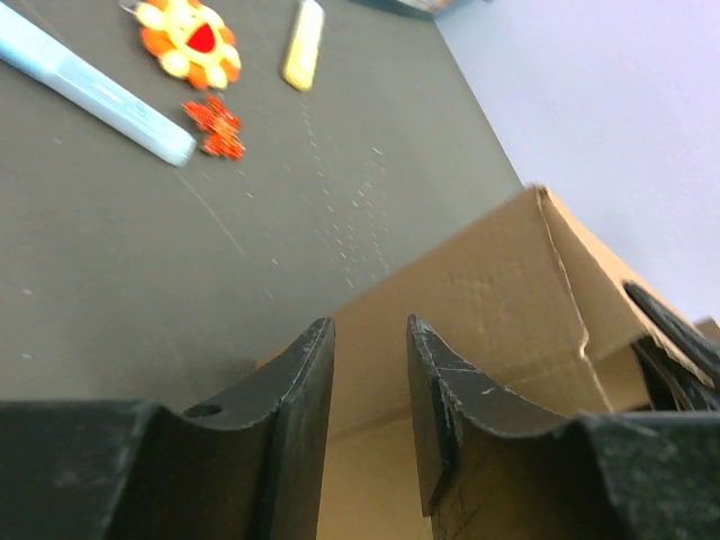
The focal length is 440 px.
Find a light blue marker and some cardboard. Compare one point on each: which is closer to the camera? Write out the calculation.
Light blue marker: pixel (28, 50), depth ~ 20.9 cm
Cardboard: pixel (521, 291), depth ~ 13.7 cm
Comparison: 13.7 < 20.9
Closer: cardboard
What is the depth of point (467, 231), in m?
0.166
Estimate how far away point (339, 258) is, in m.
0.330
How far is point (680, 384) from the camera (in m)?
0.154
